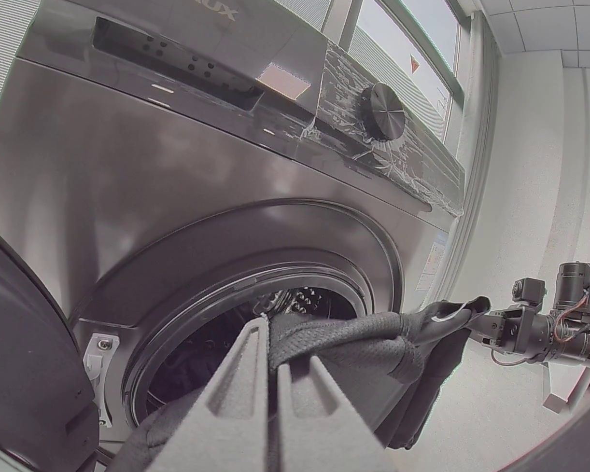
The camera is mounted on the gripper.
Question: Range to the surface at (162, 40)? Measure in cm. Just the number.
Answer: 10.8

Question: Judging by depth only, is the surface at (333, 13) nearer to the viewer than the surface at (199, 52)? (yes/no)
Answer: no

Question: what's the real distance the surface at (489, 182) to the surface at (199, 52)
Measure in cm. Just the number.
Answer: 267.6

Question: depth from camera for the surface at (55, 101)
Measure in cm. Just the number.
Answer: 9.4

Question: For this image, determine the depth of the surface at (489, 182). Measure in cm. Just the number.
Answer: 199.6

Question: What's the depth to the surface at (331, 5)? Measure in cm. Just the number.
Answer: 92.2

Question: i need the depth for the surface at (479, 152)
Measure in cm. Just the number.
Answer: 175.9

